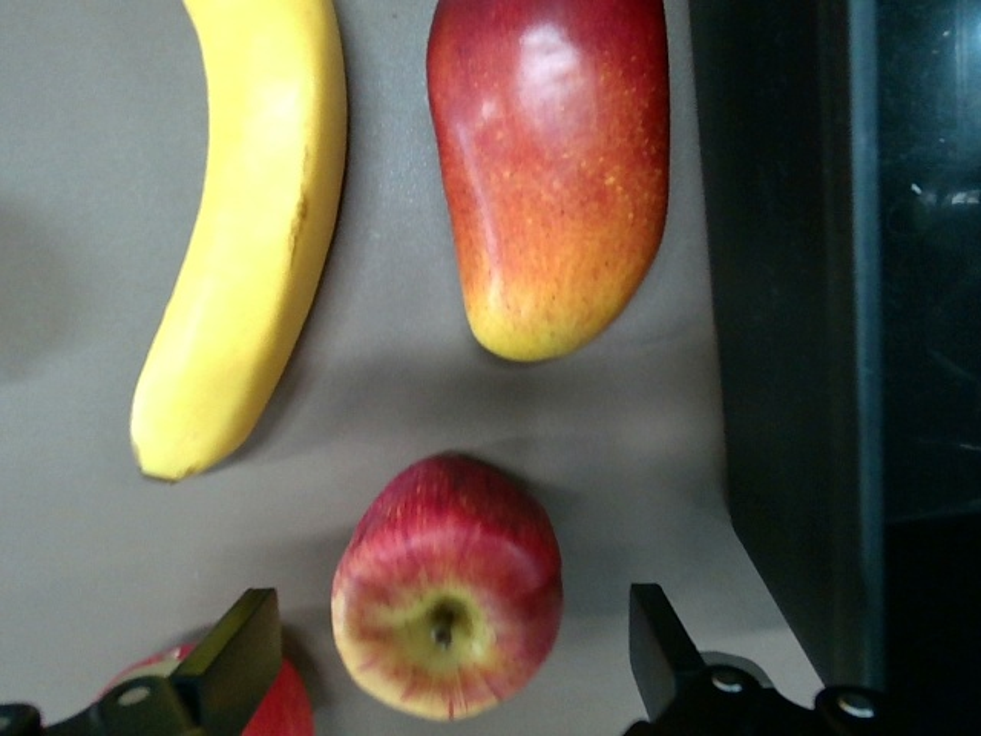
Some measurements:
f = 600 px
**Question:** Sweeping across the picture rightward, which of the apple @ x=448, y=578 or the banana gets touched first?
[A] the banana
[B] the apple
**Answer:** A

**Question:** If the banana were nudged slightly to the left from the camera's view, would the banana and the apple end up further apart or closer together?
[A] further apart
[B] closer together
**Answer:** A

